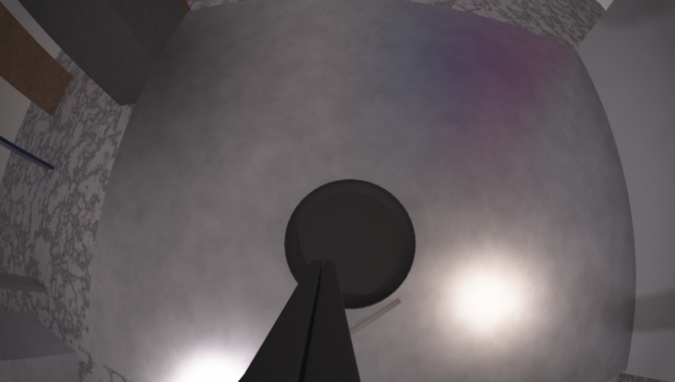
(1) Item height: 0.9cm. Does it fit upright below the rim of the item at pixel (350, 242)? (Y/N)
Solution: Y
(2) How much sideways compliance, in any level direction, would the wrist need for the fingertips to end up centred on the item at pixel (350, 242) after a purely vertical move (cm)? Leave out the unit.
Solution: 4.5
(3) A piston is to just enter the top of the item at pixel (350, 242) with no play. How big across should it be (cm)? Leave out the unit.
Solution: 20.1
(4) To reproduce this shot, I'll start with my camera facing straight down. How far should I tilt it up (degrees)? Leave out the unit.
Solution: 17
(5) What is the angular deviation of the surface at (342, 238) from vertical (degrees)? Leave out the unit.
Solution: 90
